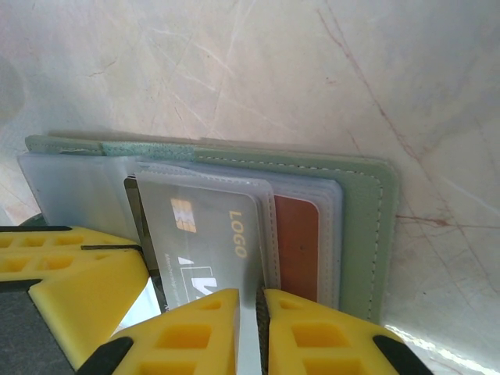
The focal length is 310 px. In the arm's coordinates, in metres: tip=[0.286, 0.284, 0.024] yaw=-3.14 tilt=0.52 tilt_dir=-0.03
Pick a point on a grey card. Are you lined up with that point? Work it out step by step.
Grey card: at (199, 239)
Spot straight below the gripper: (254, 300)
Gap right in the image: about -0.019 m
Gap up in the image: about 0.016 m
Image right, in the arm's axes = (cos(yaw), sin(yaw)) = (cos(-3.14), sin(-3.14)) = (-1.000, -0.002)
Image up, in the arm's axes = (-sin(yaw), cos(yaw)) = (0.002, -1.000)
Move = gap right * image right + gap up * image up = -0.019 * (-1.000, -0.002) + 0.016 * (0.002, -1.000) = (0.019, -0.016) m
Target = tip + move = (0.286, 0.284) + (0.019, -0.016) = (0.305, 0.268) m
Length of the move = sqrt(0.019^2 + (-0.016)^2) = 0.025 m
Lined up (within 0.02 m)? 0.025 >= 0.02, so no
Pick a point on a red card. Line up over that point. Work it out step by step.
Red card: at (297, 242)
Spot straight below the gripper: (254, 300)
Gap right in the image: about 0.012 m
Gap up in the image: about 0.024 m
Image right, in the arm's axes = (cos(yaw), sin(yaw)) = (cos(-3.14), sin(-3.14)) = (-1.000, -0.002)
Image up, in the arm's axes = (-sin(yaw), cos(yaw)) = (0.002, -1.000)
Move = gap right * image right + gap up * image up = 0.012 * (-1.000, -0.002) + 0.024 * (0.002, -1.000) = (-0.012, -0.024) m
Target = tip + move = (0.286, 0.284) + (-0.012, -0.024) = (0.274, 0.260) m
Length of the move = sqrt((-0.012)^2 + (-0.024)^2) = 0.027 m
Lined up to begin with (within 0.02 m)? 0.027 >= 0.02, so no
